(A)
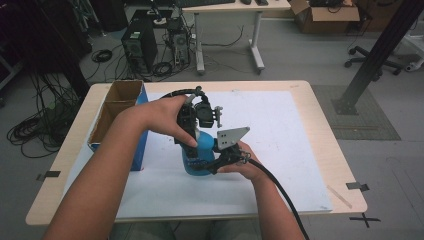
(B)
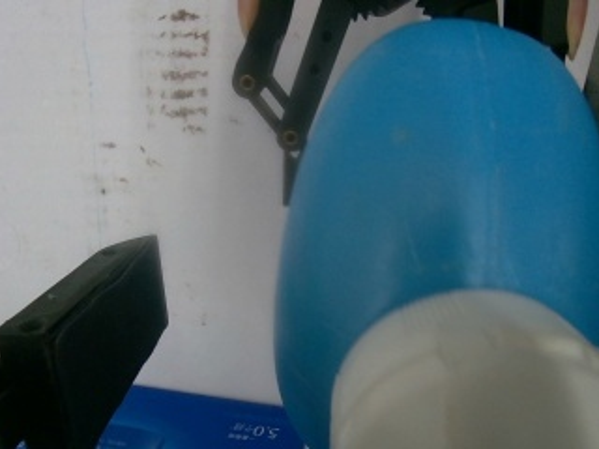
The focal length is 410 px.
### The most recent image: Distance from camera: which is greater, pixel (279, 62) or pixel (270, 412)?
Pixel (270, 412).

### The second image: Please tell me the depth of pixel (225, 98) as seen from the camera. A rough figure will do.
Close to 254mm.

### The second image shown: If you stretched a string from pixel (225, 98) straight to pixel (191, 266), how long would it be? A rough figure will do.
Roughly 116mm in a straight line.

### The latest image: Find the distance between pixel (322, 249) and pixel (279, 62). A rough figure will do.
197mm or so.

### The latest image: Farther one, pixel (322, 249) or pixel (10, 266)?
Pixel (10, 266), by depth.

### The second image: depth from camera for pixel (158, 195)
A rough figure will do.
Its depth is about 275mm.

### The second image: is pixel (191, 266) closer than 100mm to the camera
Nope.

